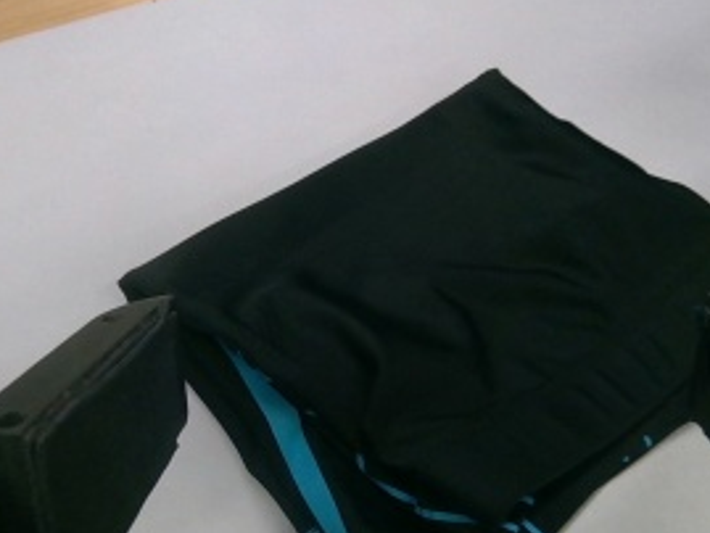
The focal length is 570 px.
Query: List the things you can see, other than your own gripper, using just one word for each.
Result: Cloth, table
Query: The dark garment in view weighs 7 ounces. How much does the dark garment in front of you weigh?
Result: 7 ounces
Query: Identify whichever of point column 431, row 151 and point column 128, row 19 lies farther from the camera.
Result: point column 128, row 19
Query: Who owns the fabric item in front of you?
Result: I can't tell from the photo who owns it.
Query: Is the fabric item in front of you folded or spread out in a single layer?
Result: Folded, with some wrinkles
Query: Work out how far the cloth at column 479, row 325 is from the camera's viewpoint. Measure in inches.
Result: approx. 7.7 inches
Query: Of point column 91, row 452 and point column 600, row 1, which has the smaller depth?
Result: point column 91, row 452
